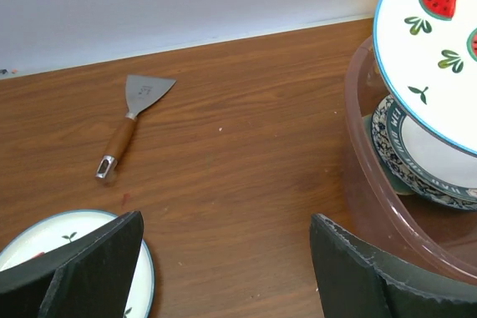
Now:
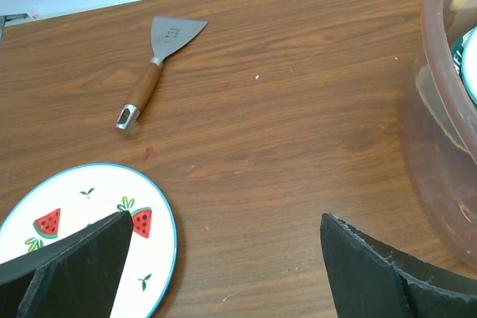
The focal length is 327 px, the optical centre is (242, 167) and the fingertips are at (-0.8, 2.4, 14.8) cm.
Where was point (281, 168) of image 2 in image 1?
[243, 208]
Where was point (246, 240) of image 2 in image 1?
[215, 273]
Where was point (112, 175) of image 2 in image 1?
[92, 220]
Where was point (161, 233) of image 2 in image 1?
[140, 270]
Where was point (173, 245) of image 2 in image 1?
[151, 281]
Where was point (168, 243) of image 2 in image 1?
[146, 279]
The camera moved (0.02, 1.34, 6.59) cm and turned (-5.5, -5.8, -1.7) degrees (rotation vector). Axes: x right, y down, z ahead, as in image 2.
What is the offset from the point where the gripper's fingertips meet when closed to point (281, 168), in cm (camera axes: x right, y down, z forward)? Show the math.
In image 1: (243, 208)
Lens distortion: small
Without the rotation = (243, 208) rotated by (5.5, 5.8, 1.7) degrees = (275, 177)
Parallax in y = 177 − 168 = 9 px, too small to triangulate
Estimated depth ≈ 38.3 cm
Right of the camera = (x − centre x) × depth / focal length = (281 − 242) × 38.3 / 327 = 4.6 cm
Down from the camera = (y − centre y) × depth / focal length = (168 − 167) × 38.3 / 327 = 0.1 cm
Offset = (right, down, depth) − fingertips = (4.6, 0.1, 38.3) − (-0.8, 2.4, 14.8) = (5.4, -2.3, 23.5) cm
Between the fingers? no
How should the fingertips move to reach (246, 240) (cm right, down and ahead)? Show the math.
In image 1: (215, 273)
Lens distortion: small
Without the rotation = (215, 273) rotated by (5.5, 5.8, 1.7) degrees = (246, 239)
Parallax in y = 239 − 240 = -1 px, too small to triangulate
Estimated depth ≈ 35.0 cm
Right of the camera = (x − centre x) × depth / focal length = (246 − 242) × 35.0 / 327 = 0.4 cm
Down from the camera = (y − centre y) × depth / focal length = (240 − 167) × 35.0 / 327 = 7.8 cm
Offset = (right, down, depth) − fingertips = (0.4, 7.8, 35.0) − (-0.8, 2.4, 14.8) = (1.2, 5.4, 20.2) cm
Between the fingers? no
